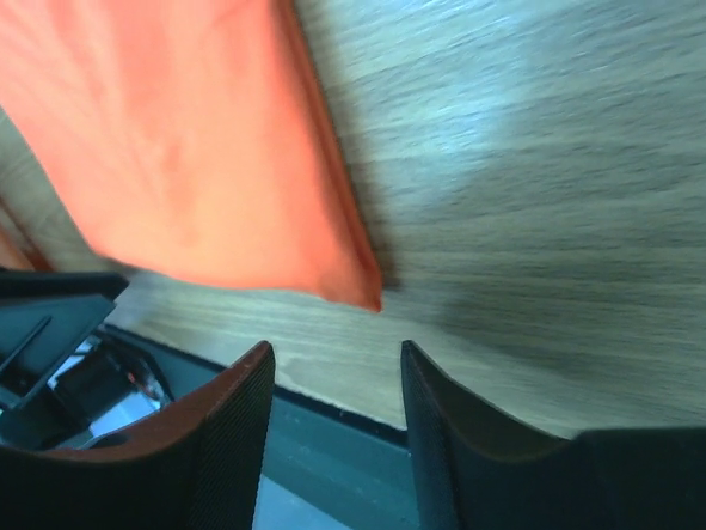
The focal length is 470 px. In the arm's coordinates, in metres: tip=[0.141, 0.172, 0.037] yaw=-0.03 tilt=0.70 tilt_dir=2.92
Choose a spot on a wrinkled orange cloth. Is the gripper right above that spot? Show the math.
Wrinkled orange cloth: at (172, 119)
Where the gripper would land: (386, 304)
Gap right in the picture ≈ -0.080 m
Gap up in the picture ≈ 0.052 m
Picture right, in the arm's axes = (cos(yaw), sin(yaw)) = (cos(-0.03), sin(-0.03)) = (1.000, -0.030)
Picture up, in the arm's axes = (-sin(yaw), cos(yaw)) = (0.030, 1.000)
Move = gap right · picture right + gap up · picture up = -0.080 · (1.000, -0.030) + 0.052 · (0.030, 1.000) = (-0.078, 0.054) m
Goal = tip + move = (0.141, 0.172) + (-0.078, 0.054) = (0.063, 0.226) m
Length of the move = √((-0.078)² + 0.054²) = 0.095 m
Lined up (within 0.02 m)? 0.095 ≥ 0.02, so no
